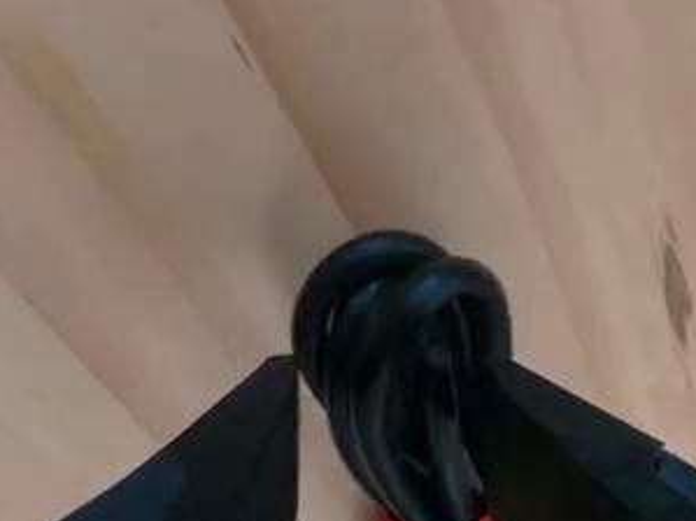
Q: Is the point at (648,340) located more distant from the camera compared to the point at (620,477)? (Y/N)
A: Y
Q: the point at (257,489) vs the point at (43,194), which is further away
A: the point at (43,194)
Q: Depth reading at the point at (492,405)?
A: around 3.9 inches
Q: Length of the straight line joining the point at (620,477) and the point at (43,194)?
A: around 3.5 inches
Q: For the log: distance between the point at (77,240) and the point at (648,340)?
A: around 4.6 inches
Q: Camera-to-point at (199,201) range?
A: around 4.8 inches
Q: What's the z-distance of the point at (77,240) from the camera?
A: around 4.7 inches
